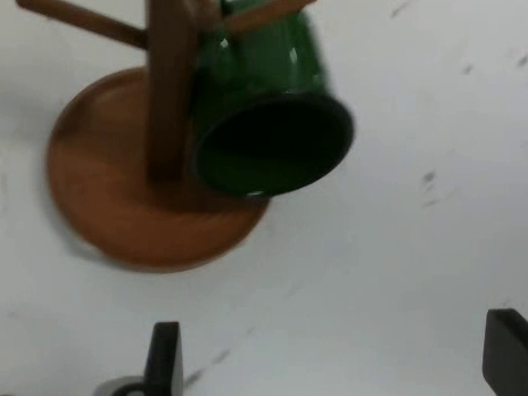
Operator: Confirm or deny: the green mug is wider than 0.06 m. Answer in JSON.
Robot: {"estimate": true}
